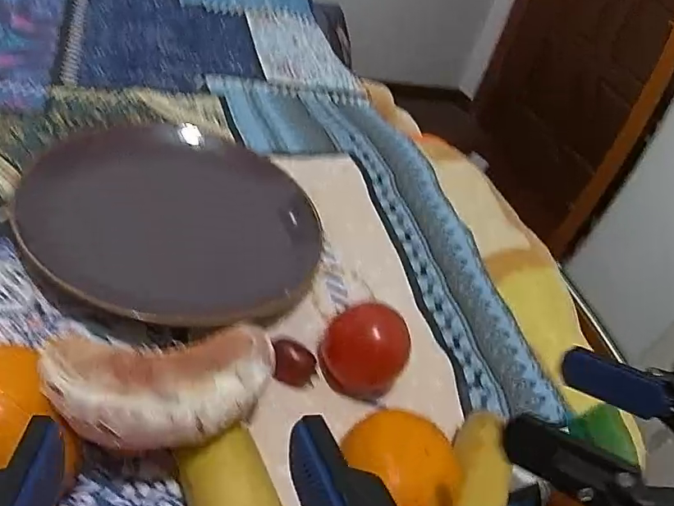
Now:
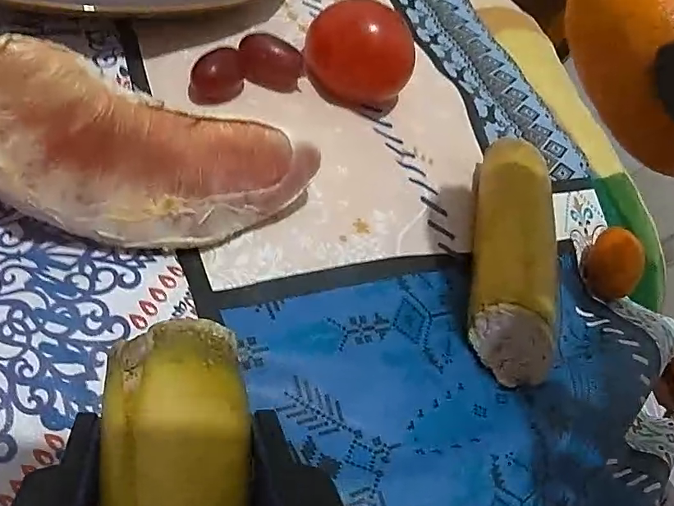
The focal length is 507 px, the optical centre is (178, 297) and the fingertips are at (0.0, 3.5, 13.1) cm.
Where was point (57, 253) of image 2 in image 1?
out of view
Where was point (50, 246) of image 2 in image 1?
out of view
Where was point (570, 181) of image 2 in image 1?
[546, 426]
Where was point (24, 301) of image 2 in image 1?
out of view
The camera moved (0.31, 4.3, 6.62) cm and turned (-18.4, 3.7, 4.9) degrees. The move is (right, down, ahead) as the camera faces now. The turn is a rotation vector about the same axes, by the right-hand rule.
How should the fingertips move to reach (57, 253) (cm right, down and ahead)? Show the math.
Same point in image 1: out of view, so can't triangulate
Depth ≈ 14.9 cm
Right of the camera = (x - centre x) * depth / focal length = (57 - 178) * 14.9 / 507 = -3.6 cm
Down from the camera = (y - centre y) * depth / focal length = (253 - 297) * 14.9 / 507 = -1.3 cm
From the fingertips = (right, down, depth) - fingertips = (-3.6, -1.3, 14.9) - (0.0, 3.5, 13.1) = (-3.6, -4.8, 1.8) cm
Would the fingertips close on that exact spot? no
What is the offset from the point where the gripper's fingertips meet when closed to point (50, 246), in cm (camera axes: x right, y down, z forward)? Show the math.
Same point in image 1: out of view, so can't triangulate
Depth ≈ 15.0 cm
Right of the camera = (x - centre x) * depth / focal length = (50 - 178) * 15.0 / 507 = -3.8 cm
Down from the camera = (y - centre y) * depth / focal length = (246 - 297) * 15.0 / 507 = -1.5 cm
From the fingertips = (right, down, depth) - fingertips = (-3.8, -1.5, 15.0) - (0.0, 3.5, 13.1) = (-3.8, -5.0, 1.9) cm
Would the fingertips close on that exact spot? no
